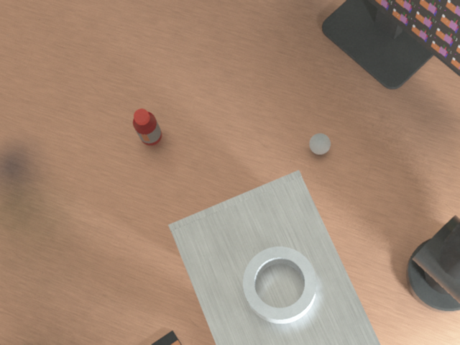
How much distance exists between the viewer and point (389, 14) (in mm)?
1508

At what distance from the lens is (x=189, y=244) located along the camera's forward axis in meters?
1.215

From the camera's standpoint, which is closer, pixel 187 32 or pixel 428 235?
pixel 428 235

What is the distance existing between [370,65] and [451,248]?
0.527 meters

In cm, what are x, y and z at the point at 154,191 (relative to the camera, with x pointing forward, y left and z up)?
(154.3, 15.4, -3.9)

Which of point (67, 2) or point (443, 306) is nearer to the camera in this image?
point (443, 306)

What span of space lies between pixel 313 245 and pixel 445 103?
0.537 meters

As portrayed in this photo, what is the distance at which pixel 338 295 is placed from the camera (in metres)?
1.171

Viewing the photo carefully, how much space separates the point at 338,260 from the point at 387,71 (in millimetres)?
543

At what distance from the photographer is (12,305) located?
1.494 meters

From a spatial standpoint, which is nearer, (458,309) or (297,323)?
(297,323)

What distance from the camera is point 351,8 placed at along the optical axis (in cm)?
162.3

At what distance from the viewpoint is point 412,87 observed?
1567mm

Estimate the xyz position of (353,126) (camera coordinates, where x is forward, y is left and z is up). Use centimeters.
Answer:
(155.1, -25.5, 9.5)

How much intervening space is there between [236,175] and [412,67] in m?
0.429

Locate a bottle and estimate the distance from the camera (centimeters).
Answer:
[146, 127], 149.5 centimeters

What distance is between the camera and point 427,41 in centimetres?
146.6

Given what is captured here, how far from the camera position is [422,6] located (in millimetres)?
1386
